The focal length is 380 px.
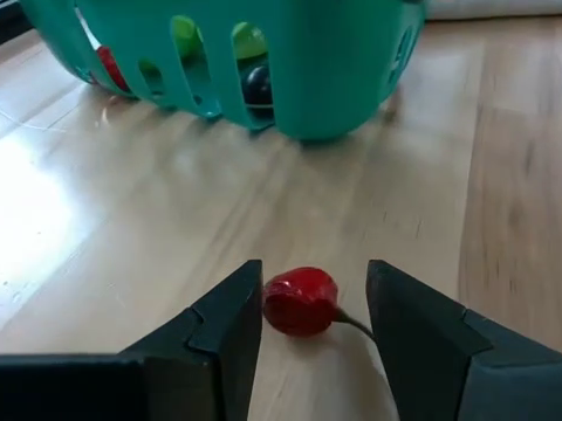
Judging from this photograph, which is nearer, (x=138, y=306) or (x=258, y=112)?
(x=138, y=306)

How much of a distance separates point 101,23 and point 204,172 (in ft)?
0.247

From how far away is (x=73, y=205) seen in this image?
16.1 cm

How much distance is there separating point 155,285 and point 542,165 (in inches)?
6.69

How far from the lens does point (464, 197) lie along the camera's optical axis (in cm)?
15.4

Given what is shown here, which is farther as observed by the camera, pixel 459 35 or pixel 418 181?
pixel 459 35

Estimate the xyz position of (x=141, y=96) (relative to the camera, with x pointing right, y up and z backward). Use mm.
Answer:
(-70, 57, -192)

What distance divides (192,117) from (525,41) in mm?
223

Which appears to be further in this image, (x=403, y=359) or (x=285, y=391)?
(x=285, y=391)

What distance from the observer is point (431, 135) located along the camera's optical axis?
18.3 centimetres

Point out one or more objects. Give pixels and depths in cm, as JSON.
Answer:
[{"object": "red pepper", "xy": [299, 299], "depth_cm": 10.8}]

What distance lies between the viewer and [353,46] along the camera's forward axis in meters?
0.133

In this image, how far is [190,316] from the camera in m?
0.070

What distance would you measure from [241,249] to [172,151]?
71 mm

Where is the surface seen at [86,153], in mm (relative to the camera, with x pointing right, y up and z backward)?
(-95, 28, -185)

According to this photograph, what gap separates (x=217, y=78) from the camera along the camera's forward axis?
16.1cm

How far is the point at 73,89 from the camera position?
0.748 feet

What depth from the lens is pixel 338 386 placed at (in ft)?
0.348
